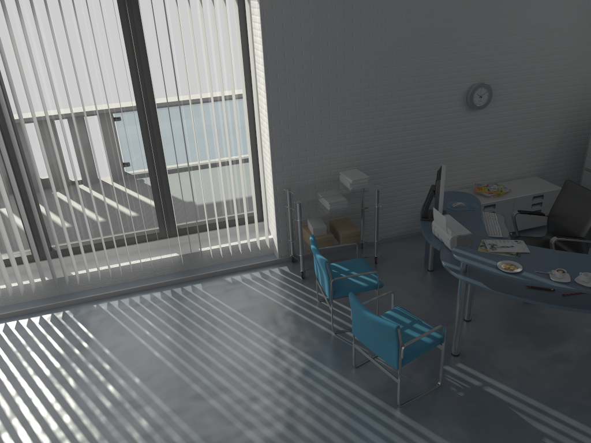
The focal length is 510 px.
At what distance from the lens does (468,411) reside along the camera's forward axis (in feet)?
11.4

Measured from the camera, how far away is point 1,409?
12.2ft

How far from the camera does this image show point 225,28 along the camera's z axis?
4532 millimetres

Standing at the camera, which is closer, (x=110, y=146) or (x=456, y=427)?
(x=456, y=427)

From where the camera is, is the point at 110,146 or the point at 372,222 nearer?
the point at 110,146

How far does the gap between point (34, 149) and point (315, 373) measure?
3333 millimetres

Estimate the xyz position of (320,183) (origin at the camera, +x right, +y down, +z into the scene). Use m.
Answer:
(0.25, -0.39, 5.23)

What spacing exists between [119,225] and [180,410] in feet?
7.96

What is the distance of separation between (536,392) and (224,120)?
371 cm

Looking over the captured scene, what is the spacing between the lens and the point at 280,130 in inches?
192

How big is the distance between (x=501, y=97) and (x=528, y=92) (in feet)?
1.10

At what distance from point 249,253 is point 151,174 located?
132cm

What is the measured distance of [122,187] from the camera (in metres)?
5.23

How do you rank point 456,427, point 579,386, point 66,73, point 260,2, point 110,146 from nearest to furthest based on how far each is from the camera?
point 456,427, point 579,386, point 260,2, point 66,73, point 110,146

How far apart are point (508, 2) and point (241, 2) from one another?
2632 mm

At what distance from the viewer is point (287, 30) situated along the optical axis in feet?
14.9

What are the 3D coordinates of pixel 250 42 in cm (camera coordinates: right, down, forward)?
(-41, -160, 458)

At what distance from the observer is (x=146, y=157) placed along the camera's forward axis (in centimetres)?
510

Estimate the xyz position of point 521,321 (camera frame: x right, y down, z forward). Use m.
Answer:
(1.91, 0.84, 4.33)

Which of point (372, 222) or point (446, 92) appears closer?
point (446, 92)

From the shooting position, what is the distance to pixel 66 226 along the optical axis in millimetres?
5218

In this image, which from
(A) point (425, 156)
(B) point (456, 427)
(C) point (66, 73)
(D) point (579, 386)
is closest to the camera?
(B) point (456, 427)

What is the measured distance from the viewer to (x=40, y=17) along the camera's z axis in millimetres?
4433
